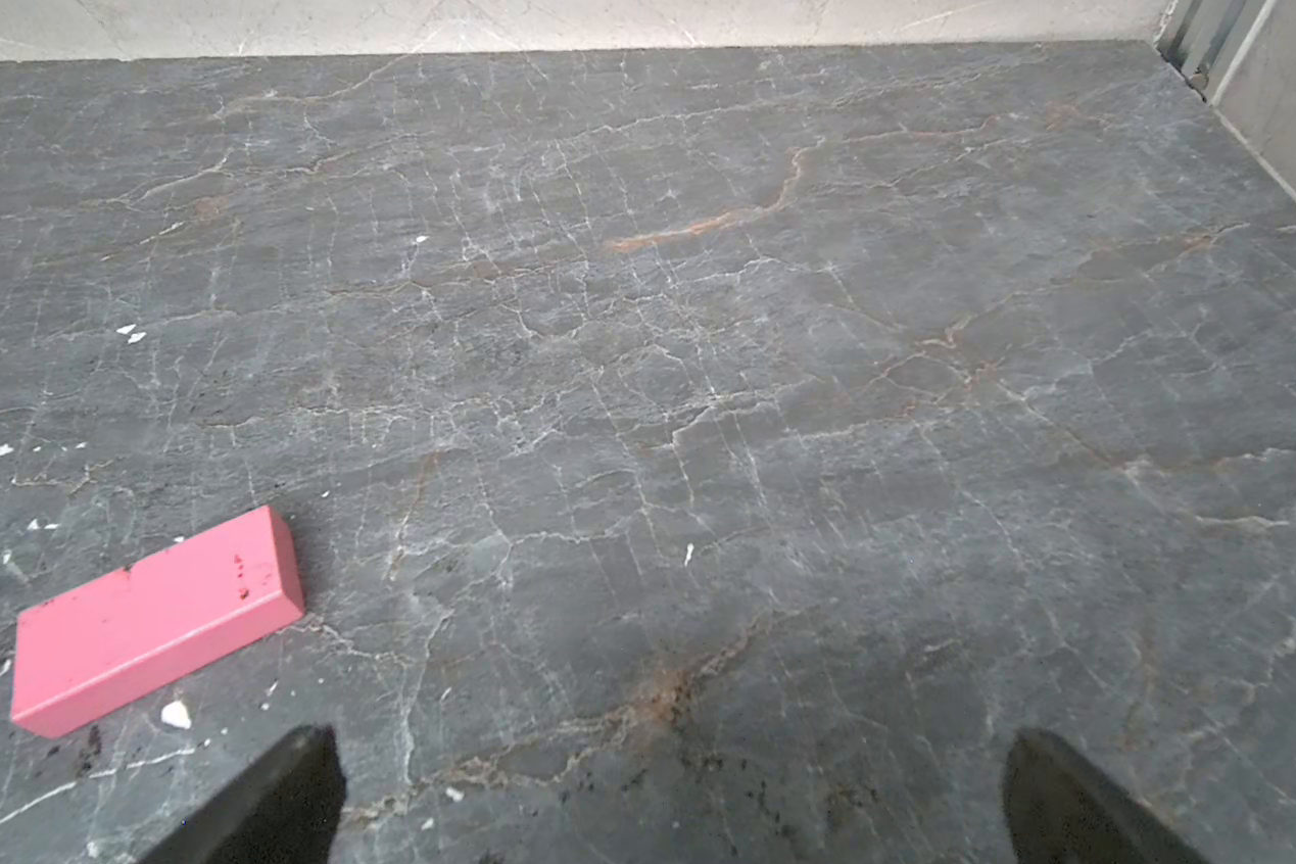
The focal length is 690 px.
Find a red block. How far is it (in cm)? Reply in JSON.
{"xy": [137, 629], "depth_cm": 16.6}
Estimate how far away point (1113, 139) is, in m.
0.32
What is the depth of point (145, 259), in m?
0.28
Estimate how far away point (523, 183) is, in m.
0.31
